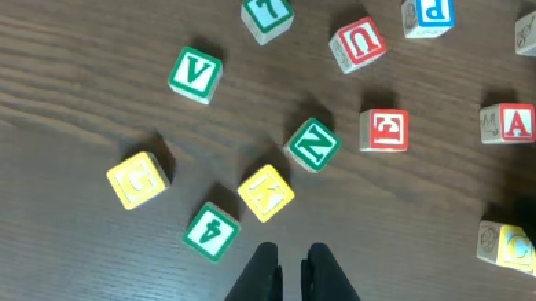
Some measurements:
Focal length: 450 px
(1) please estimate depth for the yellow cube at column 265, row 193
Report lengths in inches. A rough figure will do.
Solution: 12
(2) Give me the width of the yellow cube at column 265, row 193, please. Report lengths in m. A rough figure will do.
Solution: 0.03
